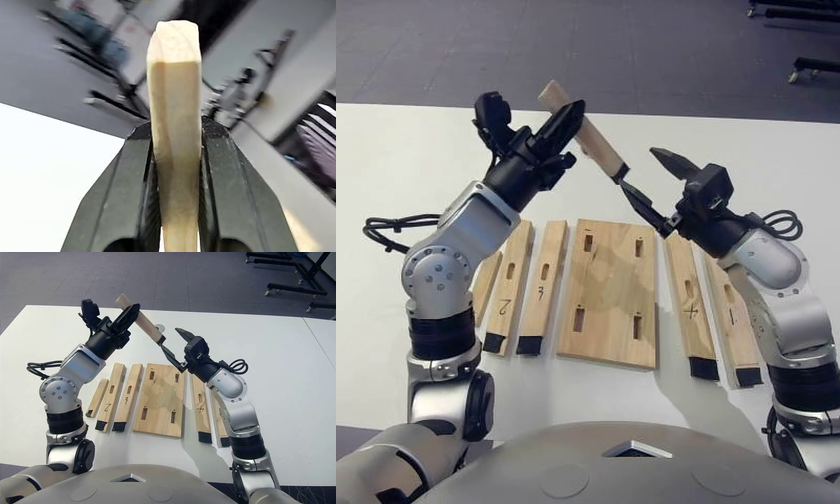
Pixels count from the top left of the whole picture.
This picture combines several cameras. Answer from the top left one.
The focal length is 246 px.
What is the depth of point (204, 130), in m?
0.084
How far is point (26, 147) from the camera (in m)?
0.393
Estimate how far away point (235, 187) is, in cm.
6.0
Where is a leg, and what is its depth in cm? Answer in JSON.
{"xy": [175, 71], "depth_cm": 6.3}
